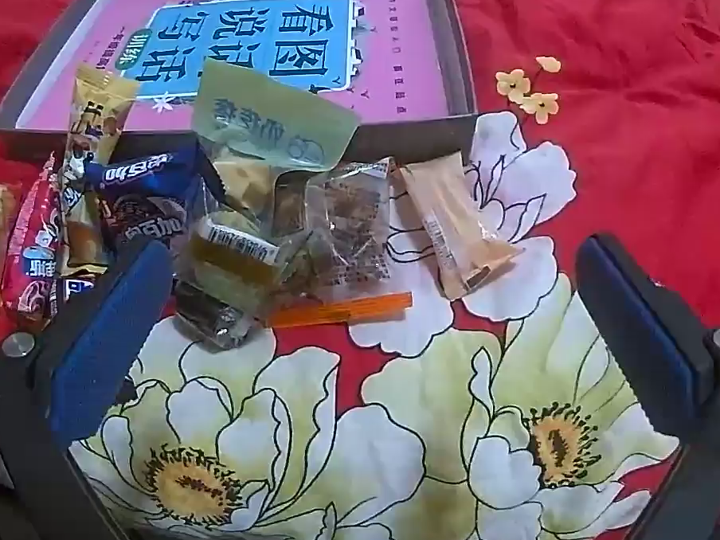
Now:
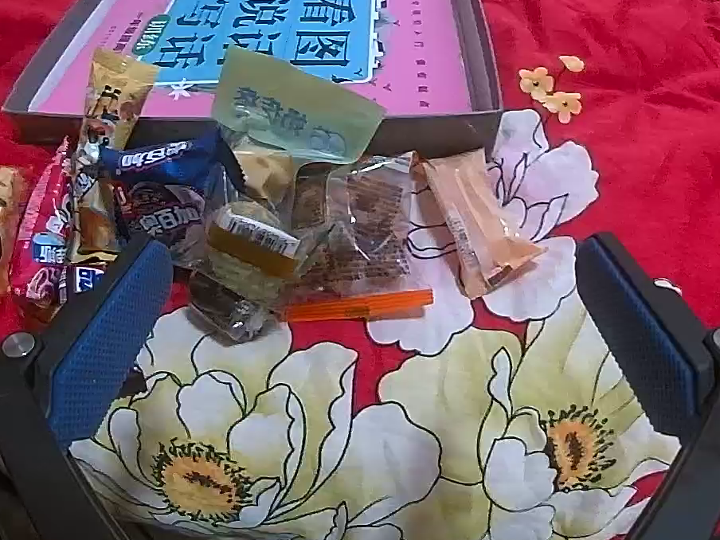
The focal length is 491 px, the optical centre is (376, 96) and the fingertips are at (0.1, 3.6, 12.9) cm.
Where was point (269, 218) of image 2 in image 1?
[249, 226]
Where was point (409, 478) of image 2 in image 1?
[395, 478]
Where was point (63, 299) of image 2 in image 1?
[54, 312]
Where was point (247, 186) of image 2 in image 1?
[227, 196]
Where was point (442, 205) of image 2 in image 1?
[420, 209]
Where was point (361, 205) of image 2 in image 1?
[340, 212]
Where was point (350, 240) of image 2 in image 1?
[329, 246]
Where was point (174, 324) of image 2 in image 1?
[162, 333]
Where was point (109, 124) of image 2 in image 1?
[93, 139]
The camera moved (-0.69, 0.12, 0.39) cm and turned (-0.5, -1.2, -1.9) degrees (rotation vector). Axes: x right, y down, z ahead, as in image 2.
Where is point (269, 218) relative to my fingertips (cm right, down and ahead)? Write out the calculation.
Match in image 1: (249, 226)
Lens distortion: too large to triangulate
Depth ≈ 18.9 cm
Right of the camera ≈ -4.3 cm
Down from the camera ≈ 4.9 cm
Offset = (right, down, depth) - fingertips = (-4.3, 4.9, 18.9) - (0.1, 3.6, 12.9) = (-4.4, 1.3, 6.0) cm
Between the fingers? no
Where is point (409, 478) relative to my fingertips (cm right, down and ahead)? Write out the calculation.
Match in image 1: (395, 478)
Lens distortion: too large to triangulate
Depth ≈ 14.2 cm
Right of the camera ≈ 1.2 cm
Down from the camera ≈ 14.3 cm
Offset = (right, down, depth) - fingertips = (1.2, 14.3, 14.2) - (0.1, 3.6, 12.9) = (1.1, 10.7, 1.3) cm
Between the fingers? no
